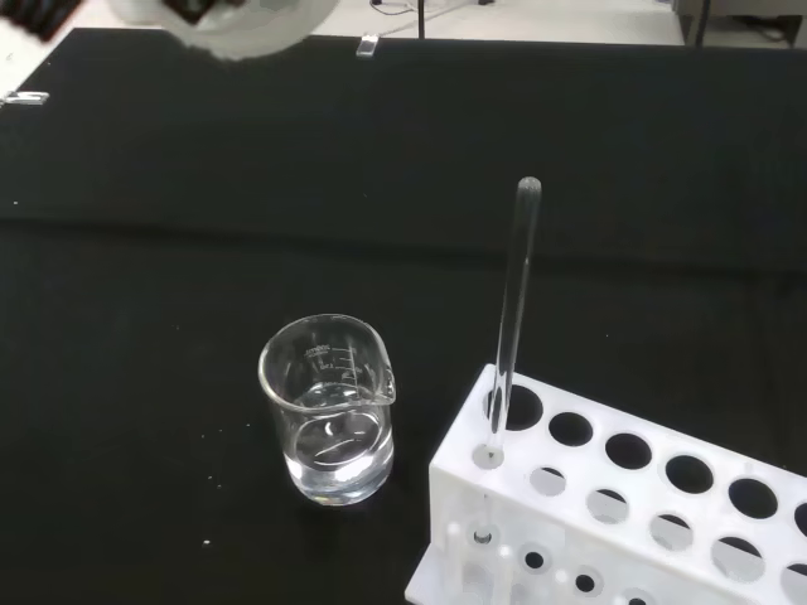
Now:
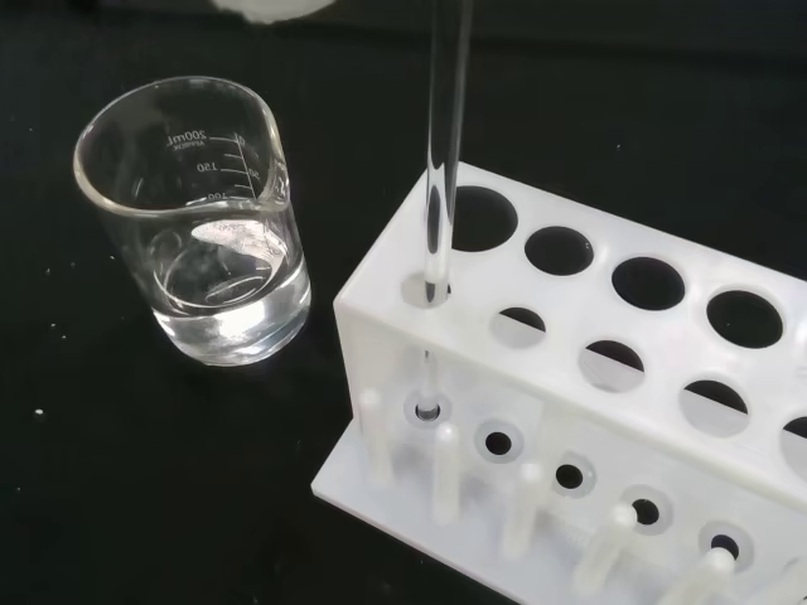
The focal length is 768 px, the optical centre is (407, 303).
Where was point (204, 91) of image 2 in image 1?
[334, 322]
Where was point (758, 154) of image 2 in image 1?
[709, 342]
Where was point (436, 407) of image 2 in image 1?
[489, 534]
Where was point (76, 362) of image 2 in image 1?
[229, 504]
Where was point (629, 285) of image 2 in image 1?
[616, 452]
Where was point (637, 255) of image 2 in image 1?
[621, 432]
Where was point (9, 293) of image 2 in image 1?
[175, 453]
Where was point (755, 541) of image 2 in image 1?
out of view
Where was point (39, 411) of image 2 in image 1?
[207, 541]
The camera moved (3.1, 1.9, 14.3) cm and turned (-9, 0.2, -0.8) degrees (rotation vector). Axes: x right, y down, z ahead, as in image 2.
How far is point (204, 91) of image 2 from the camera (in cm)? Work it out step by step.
Same point in image 1: (334, 322)
Lens distortion: small
Corrected for the turn = (334, 322) rotated by (9, -0.2, 0.8) degrees = (331, 200)
Disparity in x = 331 - 204 = 127 px
Pixels from centre = 331 - 407 = -76 px
Depth = (focal length * move right - pixels from centre * move ahead) / disparity = (768 * 3.1 - (-76) * 14.3) / 127 = (2380.8 - (-1086.8)) / 127 = 3467.6 / 127 = 27.3 cm
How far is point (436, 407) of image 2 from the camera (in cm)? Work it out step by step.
Same point in image 1: (489, 534)
Lens distortion: small
Corrected for the turn = (489, 534) rotated by (9, -0.2, 0.8) degrees = (481, 408)
Disparity in x = 481 - 436 = 45 px
Pixels from centre = 481 - 407 = 74 px
Depth = (focal length * move right - pixels from centre * move ahead) / disparity = (768 * 3.1 - 74 * 14.3) / 45 = (2380.8 - 1058.2) / 45 = 1322.6 / 45 = 29.4 cm
